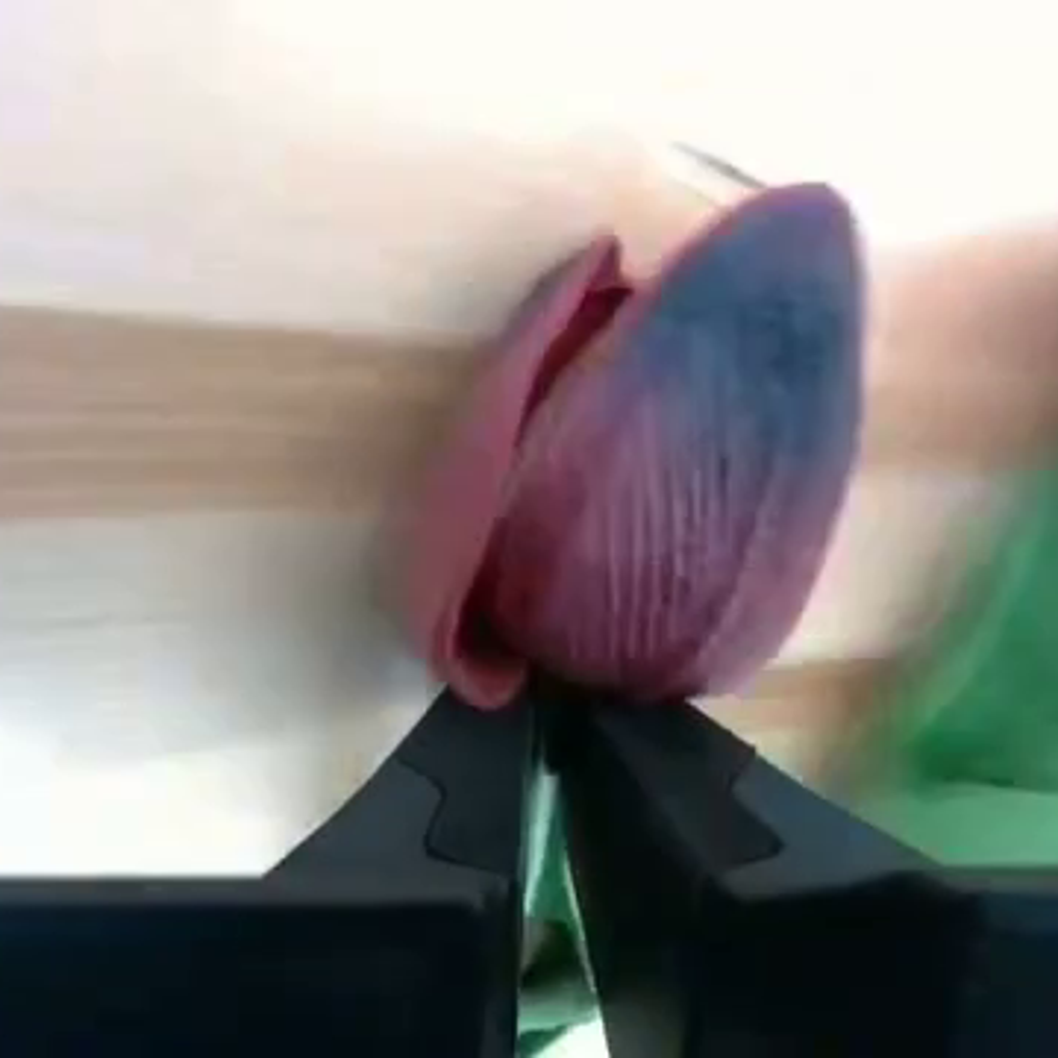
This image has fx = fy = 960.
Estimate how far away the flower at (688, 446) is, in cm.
9.1
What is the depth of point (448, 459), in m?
0.091
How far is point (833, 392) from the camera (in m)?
0.087
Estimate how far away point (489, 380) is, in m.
0.088
